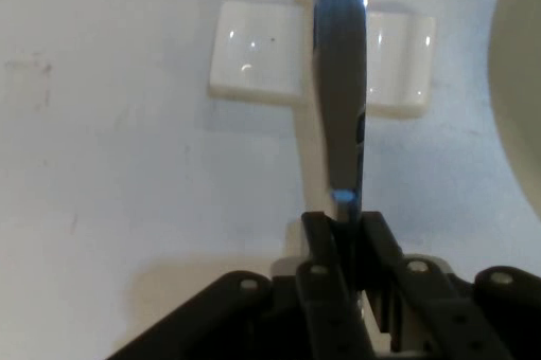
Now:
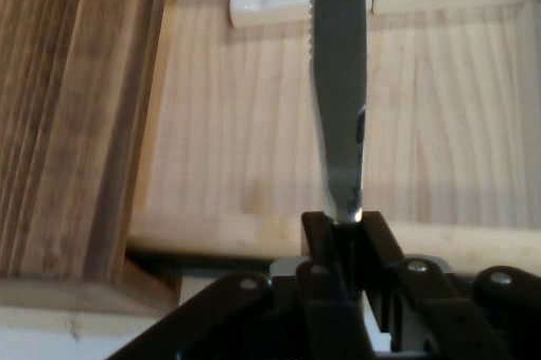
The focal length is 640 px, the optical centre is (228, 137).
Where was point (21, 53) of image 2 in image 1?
out of view
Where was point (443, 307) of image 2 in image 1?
on the gripper
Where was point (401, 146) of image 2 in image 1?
out of view
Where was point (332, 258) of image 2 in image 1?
on the gripper
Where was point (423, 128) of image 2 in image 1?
out of view
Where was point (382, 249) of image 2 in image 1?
on the gripper
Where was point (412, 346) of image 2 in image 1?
on the gripper
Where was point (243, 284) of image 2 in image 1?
on the gripper
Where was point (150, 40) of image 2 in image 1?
out of view
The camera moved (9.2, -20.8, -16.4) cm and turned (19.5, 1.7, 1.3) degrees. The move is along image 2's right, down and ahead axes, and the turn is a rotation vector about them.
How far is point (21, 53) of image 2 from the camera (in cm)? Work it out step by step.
Same point in image 1: out of view, so can't triangulate
Estimated depth ~ 39.0 cm
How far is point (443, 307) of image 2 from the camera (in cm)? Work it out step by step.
Same point in image 1: it moves with the camera, so can't triangulate
Estimated depth ~ 11.3 cm
